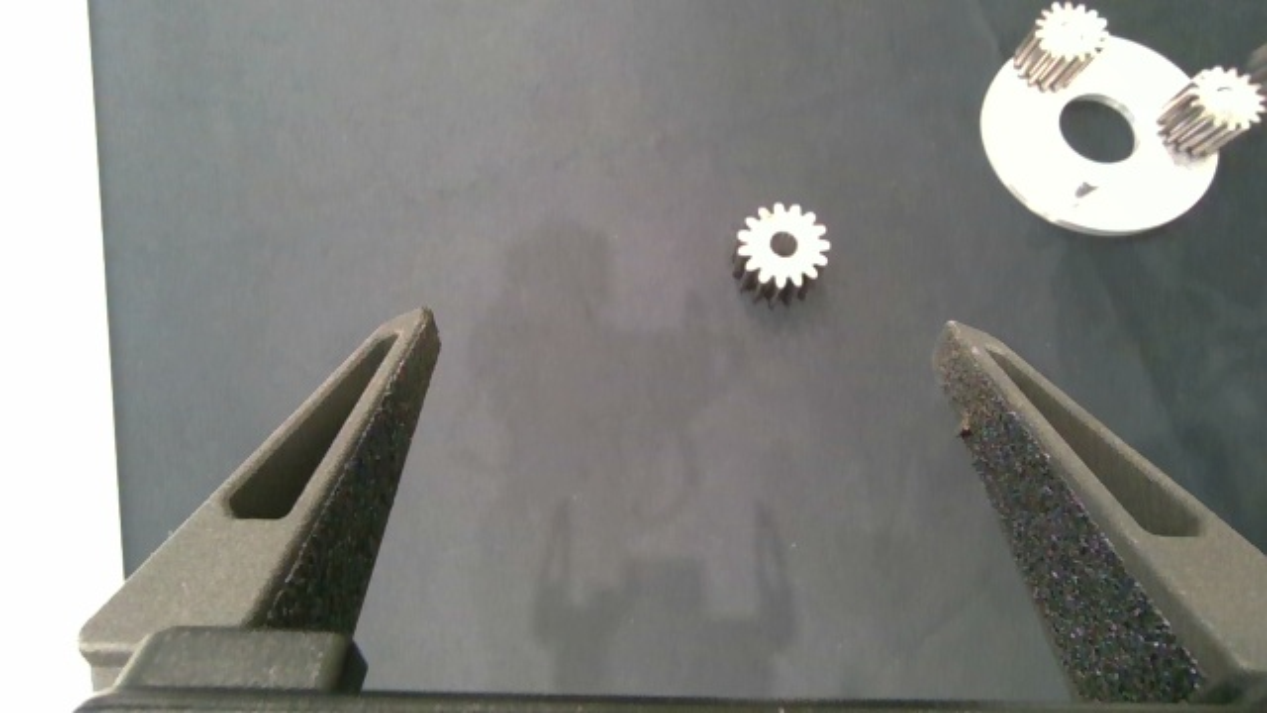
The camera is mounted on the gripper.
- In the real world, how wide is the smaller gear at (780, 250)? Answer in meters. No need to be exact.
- Just about 0.05 m.
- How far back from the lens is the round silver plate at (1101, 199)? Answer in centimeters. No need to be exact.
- 38 cm or so.
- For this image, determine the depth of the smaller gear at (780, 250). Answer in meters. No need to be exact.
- The camera is 0.37 m from the smaller gear at (780, 250).
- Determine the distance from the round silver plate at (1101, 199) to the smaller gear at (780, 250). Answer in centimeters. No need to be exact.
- My estimate is 20 cm.
